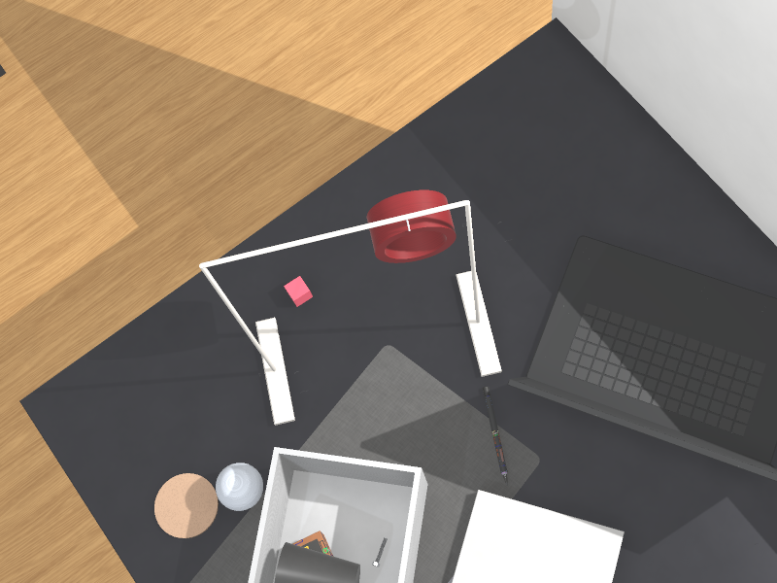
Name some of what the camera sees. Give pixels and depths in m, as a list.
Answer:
- ball (239, 487): 1.632 m
- coaster (185, 505): 1.694 m

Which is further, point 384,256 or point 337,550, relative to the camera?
point 337,550

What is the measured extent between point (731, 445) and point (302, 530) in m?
0.61

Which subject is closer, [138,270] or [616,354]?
[616,354]

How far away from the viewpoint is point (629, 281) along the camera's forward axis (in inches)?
68.14

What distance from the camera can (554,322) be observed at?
172.2 cm

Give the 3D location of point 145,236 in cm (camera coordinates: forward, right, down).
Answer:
(262.3, -53.8, -12.1)

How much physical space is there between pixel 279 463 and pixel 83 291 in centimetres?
114.7

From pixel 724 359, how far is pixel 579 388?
0.682ft

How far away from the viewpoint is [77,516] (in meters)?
2.43

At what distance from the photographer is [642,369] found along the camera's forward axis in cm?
168.4

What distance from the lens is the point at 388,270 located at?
1.79 meters

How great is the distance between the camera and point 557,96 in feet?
6.09

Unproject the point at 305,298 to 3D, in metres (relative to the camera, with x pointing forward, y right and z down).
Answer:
(1.774, -0.124, 0.011)

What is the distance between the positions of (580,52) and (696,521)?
0.75 meters

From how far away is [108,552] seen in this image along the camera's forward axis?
2.40 metres

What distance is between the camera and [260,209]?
2.62 meters

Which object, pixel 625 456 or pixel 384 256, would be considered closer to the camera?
pixel 384 256
